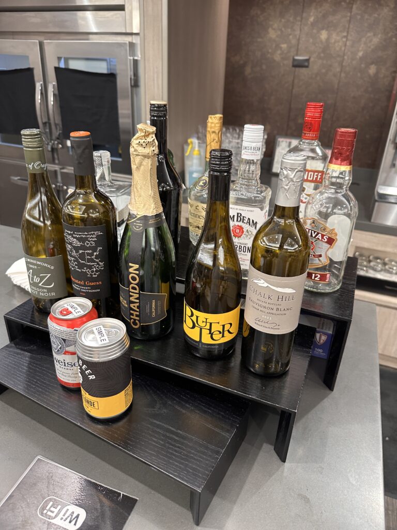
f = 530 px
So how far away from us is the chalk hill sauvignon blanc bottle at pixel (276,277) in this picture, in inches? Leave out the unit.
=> 25.6
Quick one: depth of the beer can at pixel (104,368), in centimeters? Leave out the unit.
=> 63.5
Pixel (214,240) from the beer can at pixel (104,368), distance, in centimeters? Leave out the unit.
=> 22.4
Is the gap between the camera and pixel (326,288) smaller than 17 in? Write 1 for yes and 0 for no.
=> 0
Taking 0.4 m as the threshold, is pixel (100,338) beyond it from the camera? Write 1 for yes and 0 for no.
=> 1
